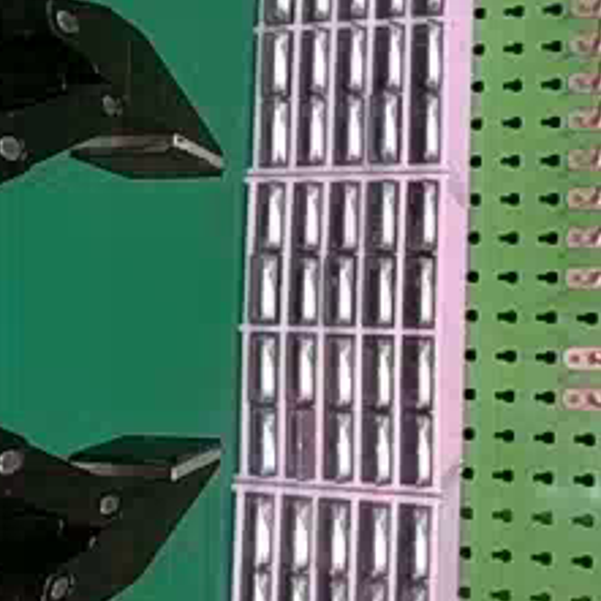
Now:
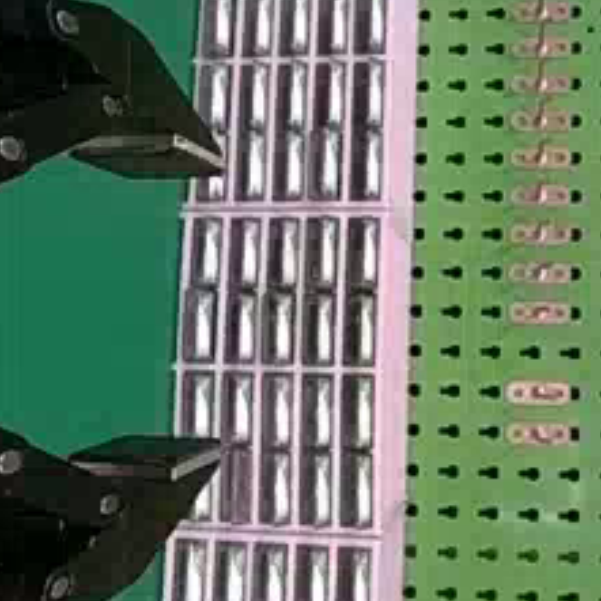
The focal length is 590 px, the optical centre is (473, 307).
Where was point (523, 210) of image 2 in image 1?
[580, 175]
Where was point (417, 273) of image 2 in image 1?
[473, 238]
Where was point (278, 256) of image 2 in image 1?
[340, 221]
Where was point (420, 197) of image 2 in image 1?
[476, 162]
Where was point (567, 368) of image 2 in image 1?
out of view
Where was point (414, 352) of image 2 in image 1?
[471, 317]
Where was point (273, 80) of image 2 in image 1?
[333, 44]
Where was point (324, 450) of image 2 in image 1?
[385, 410]
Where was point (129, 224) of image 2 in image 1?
[198, 188]
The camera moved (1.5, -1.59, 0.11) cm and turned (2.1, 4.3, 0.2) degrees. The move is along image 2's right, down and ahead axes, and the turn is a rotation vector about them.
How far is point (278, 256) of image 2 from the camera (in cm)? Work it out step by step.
In image 1: (340, 221)
Lens distortion: small
Corrected for the turn = (340, 221) rotated by (-2.1, -4.3, -0.2) degrees = (293, 242)
Shift in x = 293 - 278 = 15 px
Pixels from centre = 293 - 473 = -180 px
Depth = (focal length · move right - pixels from centre · move ahead) / shift = (590 · 1.5 - (-180) · 0.11) / 15 = (885 - (-19.8)) / 15 = 904.8 / 15 = 60.3 cm
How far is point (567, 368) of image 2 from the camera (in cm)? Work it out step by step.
In image 1: out of view, so can't triangulate
Depth by eye ≈ 73.1 cm
